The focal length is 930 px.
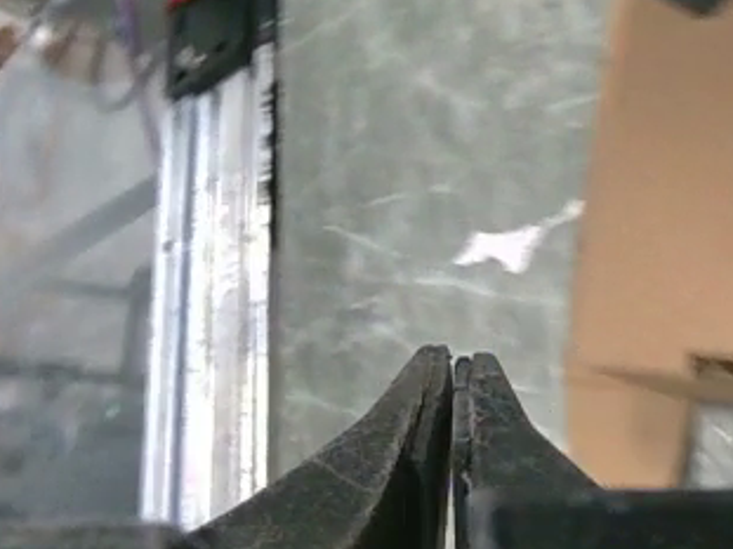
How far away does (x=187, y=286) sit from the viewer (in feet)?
1.551

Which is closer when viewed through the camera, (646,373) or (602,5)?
(646,373)

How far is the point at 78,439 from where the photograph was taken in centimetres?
51.8

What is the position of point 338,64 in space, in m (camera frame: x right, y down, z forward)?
(-0.012, -0.096, 0.427)

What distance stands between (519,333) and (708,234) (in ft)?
0.367

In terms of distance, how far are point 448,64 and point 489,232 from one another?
0.080m

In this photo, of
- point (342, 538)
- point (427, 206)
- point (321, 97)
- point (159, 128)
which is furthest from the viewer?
point (159, 128)

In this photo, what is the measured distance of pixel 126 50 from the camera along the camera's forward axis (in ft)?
1.942

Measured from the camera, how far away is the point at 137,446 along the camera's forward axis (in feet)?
1.549

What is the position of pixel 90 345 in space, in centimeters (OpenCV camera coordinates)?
(-15.0, 3.9, 53.4)

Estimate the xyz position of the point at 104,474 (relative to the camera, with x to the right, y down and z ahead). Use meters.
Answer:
(-0.130, 0.101, 0.490)

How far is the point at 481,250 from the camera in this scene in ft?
1.092

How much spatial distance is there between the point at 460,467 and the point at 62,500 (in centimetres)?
46.3

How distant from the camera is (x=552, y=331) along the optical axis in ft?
0.987

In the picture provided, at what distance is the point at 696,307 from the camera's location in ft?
0.667

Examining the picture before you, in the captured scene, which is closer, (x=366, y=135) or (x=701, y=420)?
(x=701, y=420)

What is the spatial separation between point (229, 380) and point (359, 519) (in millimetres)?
352

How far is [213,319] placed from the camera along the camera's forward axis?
448mm

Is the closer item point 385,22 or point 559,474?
point 559,474

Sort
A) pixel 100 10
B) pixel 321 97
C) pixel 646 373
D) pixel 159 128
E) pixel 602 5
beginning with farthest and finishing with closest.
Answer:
pixel 100 10
pixel 159 128
pixel 321 97
pixel 602 5
pixel 646 373

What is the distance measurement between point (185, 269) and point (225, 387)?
0.249 feet

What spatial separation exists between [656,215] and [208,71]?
328mm

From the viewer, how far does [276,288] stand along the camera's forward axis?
16.48 inches
